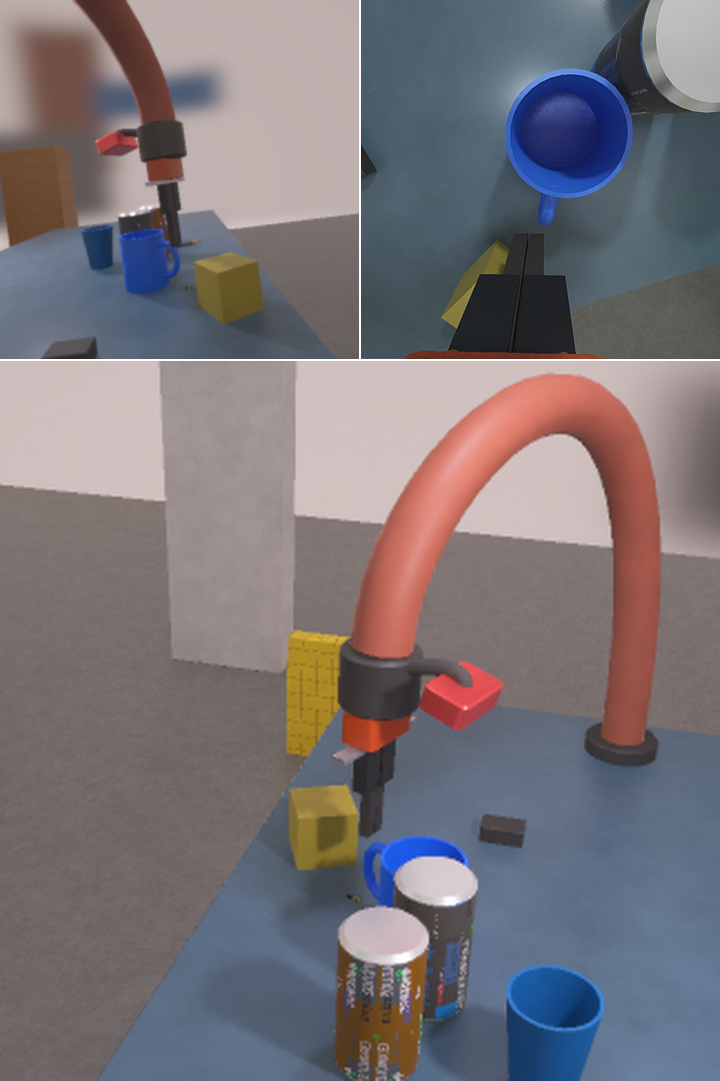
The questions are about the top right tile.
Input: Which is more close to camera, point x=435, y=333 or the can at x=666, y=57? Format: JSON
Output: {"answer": "can at x=666, y=57"}
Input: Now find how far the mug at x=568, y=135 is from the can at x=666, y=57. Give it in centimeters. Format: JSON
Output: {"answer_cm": 12.8}
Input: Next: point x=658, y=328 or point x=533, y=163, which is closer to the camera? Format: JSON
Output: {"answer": "point x=533, y=163"}
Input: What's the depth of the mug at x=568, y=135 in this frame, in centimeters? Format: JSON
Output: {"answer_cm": 22.3}
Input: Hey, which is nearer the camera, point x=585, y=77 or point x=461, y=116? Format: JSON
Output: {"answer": "point x=585, y=77"}
